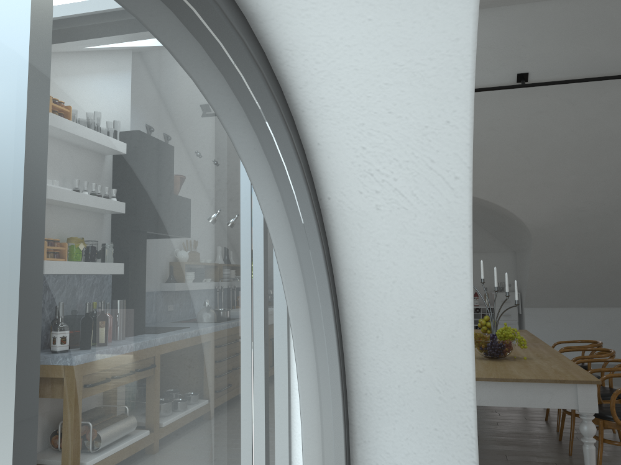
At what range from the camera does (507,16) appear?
5.54m

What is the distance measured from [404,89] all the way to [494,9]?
5.47m

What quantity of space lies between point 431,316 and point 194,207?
3286 cm

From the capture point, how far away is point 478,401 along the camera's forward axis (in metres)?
3.66

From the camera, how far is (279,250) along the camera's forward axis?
48.0 feet

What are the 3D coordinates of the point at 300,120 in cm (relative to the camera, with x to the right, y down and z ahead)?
(-1, -17, 82)

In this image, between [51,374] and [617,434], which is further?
[51,374]

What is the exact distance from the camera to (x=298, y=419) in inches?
519

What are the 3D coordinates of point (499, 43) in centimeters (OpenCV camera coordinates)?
(200, -200, 578)

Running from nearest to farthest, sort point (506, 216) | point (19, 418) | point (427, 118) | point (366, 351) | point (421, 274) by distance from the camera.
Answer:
point (427, 118) → point (421, 274) → point (366, 351) → point (506, 216) → point (19, 418)

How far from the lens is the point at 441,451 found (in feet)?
3.70

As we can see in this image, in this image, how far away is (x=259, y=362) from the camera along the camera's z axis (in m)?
14.9

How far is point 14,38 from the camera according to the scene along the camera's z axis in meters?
15.1

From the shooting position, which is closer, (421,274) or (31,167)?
(421,274)

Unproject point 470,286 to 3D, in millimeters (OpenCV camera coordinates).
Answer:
(295, 100, 1023)

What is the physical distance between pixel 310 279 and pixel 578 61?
28.3 feet

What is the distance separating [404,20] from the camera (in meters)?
0.62

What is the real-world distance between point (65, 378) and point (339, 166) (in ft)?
115

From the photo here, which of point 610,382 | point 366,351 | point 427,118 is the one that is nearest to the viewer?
point 427,118

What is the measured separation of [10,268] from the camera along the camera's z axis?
51.7ft

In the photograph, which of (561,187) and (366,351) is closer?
(366,351)

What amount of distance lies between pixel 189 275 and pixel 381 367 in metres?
32.7

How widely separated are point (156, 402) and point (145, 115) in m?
16.8
